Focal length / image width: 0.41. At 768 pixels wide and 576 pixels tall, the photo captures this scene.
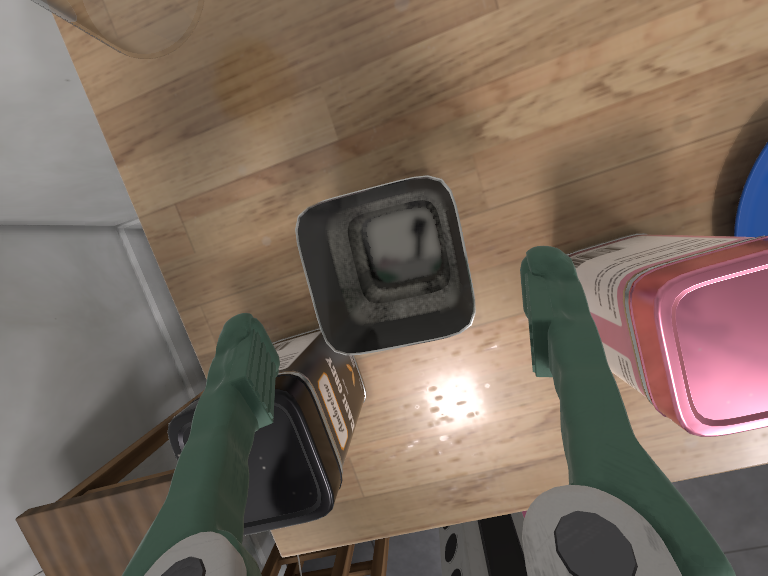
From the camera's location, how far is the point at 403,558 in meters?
1.337

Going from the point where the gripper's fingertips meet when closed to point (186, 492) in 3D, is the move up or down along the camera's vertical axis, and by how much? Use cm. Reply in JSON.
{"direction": "down", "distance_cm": 3.5}

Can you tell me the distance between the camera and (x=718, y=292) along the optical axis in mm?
137

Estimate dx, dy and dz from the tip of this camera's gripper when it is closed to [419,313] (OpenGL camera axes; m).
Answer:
(0.020, -0.006, -0.073)

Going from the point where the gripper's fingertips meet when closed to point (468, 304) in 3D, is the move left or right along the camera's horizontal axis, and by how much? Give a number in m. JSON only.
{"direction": "right", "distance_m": 0.039}

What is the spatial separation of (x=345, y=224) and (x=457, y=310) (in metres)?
0.111

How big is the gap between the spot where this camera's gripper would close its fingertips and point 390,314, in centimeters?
8.9

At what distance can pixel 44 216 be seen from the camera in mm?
845

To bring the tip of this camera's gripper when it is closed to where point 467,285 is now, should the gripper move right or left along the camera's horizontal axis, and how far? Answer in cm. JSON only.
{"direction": "right", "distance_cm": 3.8}

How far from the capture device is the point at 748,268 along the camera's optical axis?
134 millimetres

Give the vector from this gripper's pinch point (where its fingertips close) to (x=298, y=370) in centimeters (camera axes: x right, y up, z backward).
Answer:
(-5.1, -3.8, -5.6)

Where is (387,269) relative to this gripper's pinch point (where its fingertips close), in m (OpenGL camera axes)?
(0.000, 0.024, -0.127)

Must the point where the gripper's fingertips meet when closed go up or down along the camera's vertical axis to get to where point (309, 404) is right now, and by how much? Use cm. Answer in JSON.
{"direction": "down", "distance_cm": 5.2}

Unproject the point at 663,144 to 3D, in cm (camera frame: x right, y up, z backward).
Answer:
(19.3, 9.9, -23.2)

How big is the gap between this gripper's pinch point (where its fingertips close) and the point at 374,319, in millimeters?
85

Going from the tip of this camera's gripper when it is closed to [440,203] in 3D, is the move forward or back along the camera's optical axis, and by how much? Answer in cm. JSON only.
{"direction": "forward", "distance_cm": 6.7}

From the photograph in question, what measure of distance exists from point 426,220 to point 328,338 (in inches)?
5.19

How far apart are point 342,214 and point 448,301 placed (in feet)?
0.287

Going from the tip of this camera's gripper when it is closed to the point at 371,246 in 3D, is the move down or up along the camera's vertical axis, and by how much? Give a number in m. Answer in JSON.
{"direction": "up", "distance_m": 0.042}

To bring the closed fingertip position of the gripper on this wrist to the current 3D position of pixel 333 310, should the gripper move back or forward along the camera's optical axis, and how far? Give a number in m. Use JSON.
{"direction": "forward", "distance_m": 0.048}
